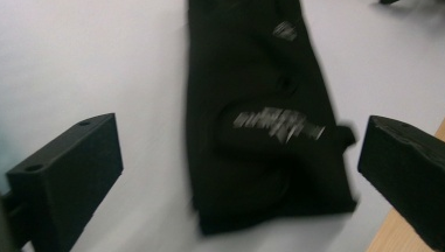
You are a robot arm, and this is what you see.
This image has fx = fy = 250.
Query: From the camera, how far is the spot at pixel (219, 58)?
Result: 16cm
Query: Please tell me the depth of the spot at pixel (250, 134) as seen from the camera.
Result: 13cm
Query: Now find how far the spot at pixel (321, 237) is from the spot at pixel (250, 134).
Result: 8cm
Query: nearer the camera? the spot at pixel (0, 79) or the spot at pixel (309, 146)
Result: The spot at pixel (309, 146)
